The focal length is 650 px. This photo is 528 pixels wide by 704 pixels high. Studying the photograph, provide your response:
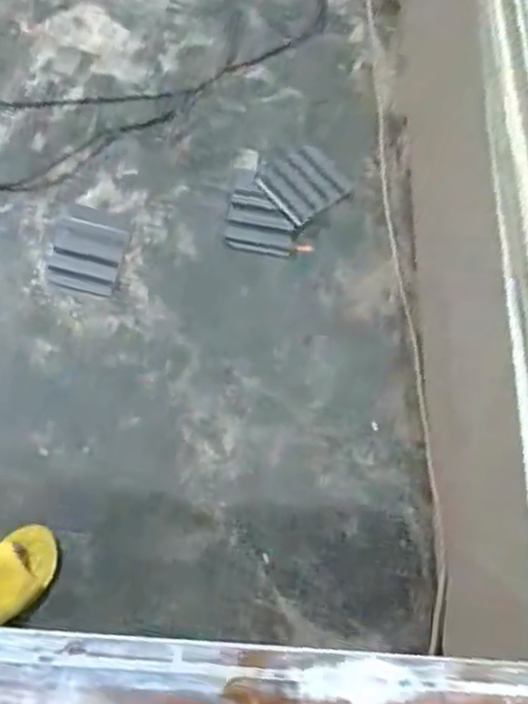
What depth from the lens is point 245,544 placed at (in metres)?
1.123

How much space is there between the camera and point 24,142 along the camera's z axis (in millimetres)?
1328

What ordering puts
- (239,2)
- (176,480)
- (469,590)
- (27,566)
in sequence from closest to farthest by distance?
(27,566) < (176,480) < (469,590) < (239,2)

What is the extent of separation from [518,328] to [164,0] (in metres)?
1.093

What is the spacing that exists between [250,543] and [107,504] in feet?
0.850

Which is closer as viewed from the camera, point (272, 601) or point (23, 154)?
point (272, 601)

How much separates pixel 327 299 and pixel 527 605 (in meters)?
0.679

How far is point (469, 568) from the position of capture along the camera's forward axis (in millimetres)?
1317

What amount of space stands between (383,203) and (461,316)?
275mm

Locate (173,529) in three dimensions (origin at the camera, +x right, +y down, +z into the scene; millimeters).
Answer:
(-158, 309, 1101)

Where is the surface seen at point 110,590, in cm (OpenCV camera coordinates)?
(-25.3, 39.6, 102.5)

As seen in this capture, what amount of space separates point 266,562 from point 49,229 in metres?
0.767

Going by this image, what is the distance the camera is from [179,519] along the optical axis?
3.642 ft

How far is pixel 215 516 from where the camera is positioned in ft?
3.706

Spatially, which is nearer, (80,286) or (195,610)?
(195,610)

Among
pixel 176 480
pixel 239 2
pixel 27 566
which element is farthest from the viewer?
pixel 239 2

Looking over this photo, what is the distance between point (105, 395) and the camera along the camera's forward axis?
117.4 cm

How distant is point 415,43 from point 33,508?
1216 millimetres

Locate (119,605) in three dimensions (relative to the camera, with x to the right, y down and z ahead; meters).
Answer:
(-0.237, 0.417, 1.016)

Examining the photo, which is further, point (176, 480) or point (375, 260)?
point (375, 260)

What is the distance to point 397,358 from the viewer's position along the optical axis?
4.191 feet

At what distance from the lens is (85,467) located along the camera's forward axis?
111.6cm

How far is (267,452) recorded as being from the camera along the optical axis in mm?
1181
